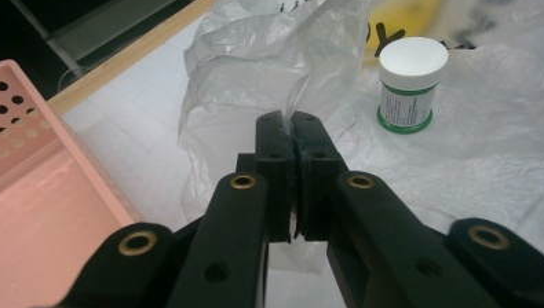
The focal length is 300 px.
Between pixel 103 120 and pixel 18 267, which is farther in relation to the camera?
pixel 103 120

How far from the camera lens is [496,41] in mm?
256

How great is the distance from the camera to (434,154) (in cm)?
20.5

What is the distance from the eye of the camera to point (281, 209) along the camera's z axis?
0.09 meters

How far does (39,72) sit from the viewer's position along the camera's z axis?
53.51 inches

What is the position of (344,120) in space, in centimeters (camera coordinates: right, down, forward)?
(5.9, -2.7, 24.2)

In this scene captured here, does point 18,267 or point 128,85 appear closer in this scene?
point 18,267

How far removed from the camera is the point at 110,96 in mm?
345

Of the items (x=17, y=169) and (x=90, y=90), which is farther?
(x=90, y=90)

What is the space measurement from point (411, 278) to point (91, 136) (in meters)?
0.33

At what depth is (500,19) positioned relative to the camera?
0.887ft

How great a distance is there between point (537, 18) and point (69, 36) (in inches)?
64.84

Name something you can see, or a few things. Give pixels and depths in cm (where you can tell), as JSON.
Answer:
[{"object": "basket", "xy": [25, 198], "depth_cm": 26.8}, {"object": "bag", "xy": [254, 80]}, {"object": "jar", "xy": [411, 85], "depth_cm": 18.8}]

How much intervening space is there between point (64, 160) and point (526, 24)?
1.452ft

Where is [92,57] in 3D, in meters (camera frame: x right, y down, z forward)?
(-0.888, -0.482, 1.473)

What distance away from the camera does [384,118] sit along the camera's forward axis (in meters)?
0.22

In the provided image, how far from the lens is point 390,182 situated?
0.657ft

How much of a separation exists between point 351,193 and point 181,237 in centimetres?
4.3
